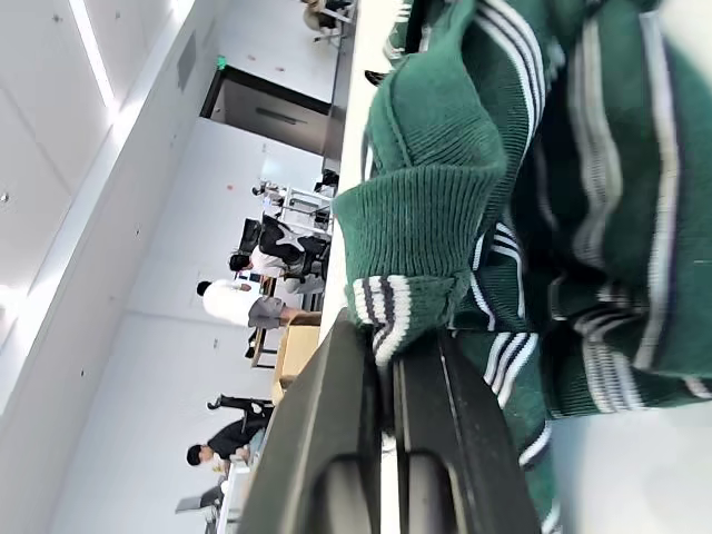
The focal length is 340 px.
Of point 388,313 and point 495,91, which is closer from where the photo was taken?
point 388,313

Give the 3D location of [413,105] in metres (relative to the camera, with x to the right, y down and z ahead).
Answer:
(0.012, -0.045, 0.085)

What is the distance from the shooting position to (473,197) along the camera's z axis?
72 millimetres

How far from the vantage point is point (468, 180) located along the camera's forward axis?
2.79 inches

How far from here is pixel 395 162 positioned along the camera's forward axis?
0.265 feet

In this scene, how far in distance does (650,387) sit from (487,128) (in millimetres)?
88

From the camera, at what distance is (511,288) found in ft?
0.353

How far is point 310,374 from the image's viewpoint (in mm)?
65

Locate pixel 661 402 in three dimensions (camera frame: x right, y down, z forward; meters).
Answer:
(0.086, 0.034, 0.098)

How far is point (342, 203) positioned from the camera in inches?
3.10

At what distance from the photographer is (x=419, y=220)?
70mm

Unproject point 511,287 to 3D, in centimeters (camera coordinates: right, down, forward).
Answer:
(4.7, 0.1, 10.8)

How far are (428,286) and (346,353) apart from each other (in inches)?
0.84

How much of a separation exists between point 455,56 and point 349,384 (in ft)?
0.283

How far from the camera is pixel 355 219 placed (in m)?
0.076

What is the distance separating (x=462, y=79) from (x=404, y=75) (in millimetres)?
15

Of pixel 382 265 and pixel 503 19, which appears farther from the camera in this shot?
pixel 503 19

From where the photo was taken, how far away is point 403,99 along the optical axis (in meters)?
0.085

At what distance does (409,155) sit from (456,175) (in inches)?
0.62

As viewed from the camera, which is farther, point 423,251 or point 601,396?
point 601,396

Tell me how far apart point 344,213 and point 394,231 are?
14 mm
